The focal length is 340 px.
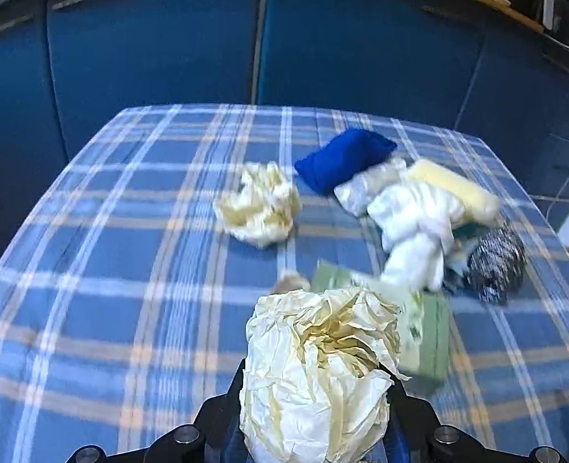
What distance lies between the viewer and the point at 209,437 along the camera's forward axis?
7.2 cm

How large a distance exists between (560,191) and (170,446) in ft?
4.53

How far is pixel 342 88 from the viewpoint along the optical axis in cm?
62.1

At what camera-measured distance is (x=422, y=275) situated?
0.685 ft

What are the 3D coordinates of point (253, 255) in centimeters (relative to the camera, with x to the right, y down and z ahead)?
(-2.2, 1.6, 24.0)

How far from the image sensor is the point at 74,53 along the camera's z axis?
1.494 feet

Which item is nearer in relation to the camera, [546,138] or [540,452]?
[540,452]

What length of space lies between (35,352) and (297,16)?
0.59m

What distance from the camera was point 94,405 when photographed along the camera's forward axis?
0.15 metres

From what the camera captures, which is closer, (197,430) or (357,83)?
(197,430)

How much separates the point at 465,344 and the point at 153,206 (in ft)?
0.85

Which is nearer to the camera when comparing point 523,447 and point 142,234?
point 523,447

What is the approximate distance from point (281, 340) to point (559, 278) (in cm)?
30.4

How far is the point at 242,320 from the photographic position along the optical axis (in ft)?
0.65

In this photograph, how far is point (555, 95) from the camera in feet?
2.22

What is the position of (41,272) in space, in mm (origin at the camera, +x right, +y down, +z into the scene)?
(-186, 23, 212)

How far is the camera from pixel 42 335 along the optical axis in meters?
0.17

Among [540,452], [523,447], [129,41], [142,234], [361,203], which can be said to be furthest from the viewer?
[129,41]

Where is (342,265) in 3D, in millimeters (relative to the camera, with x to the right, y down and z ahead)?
(41, 24, 239)

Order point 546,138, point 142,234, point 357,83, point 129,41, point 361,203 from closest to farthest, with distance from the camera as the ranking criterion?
point 142,234
point 361,203
point 129,41
point 357,83
point 546,138

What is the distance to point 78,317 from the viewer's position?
18.7 centimetres

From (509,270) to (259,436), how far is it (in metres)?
0.21

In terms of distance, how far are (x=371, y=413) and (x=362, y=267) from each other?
0.16 metres
